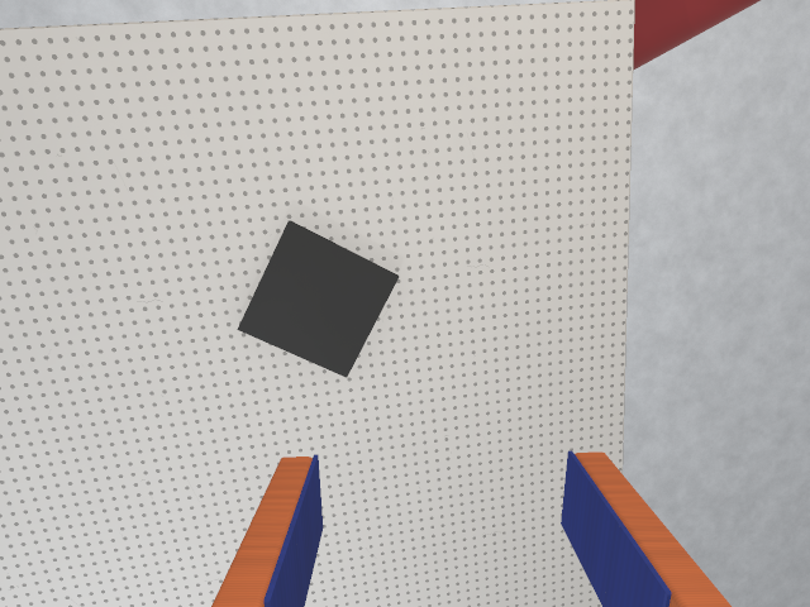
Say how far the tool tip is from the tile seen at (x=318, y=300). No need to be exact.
Roughly 234 millimetres.
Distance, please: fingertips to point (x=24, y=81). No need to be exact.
Roughly 376 millimetres.
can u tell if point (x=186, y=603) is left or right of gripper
Left.
